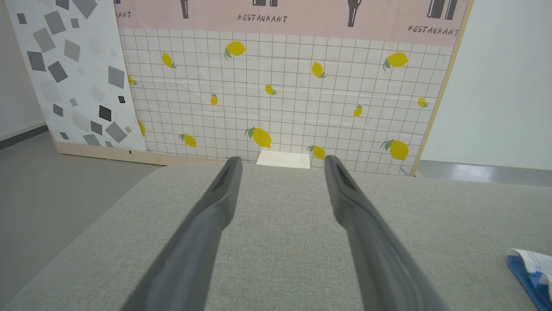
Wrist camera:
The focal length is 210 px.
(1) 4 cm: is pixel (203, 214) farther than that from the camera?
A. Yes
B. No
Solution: A. Yes
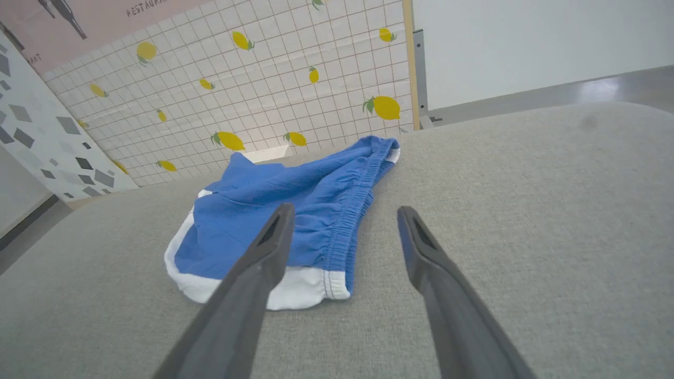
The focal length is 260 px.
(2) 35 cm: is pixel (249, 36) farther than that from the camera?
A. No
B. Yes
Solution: B. Yes
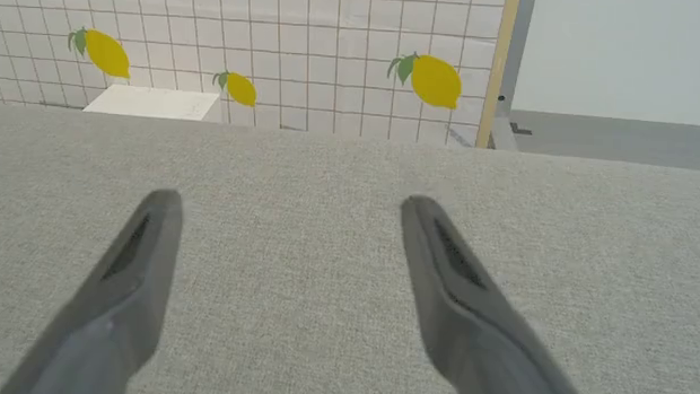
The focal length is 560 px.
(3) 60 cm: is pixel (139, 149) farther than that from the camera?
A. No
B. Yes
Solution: A. No
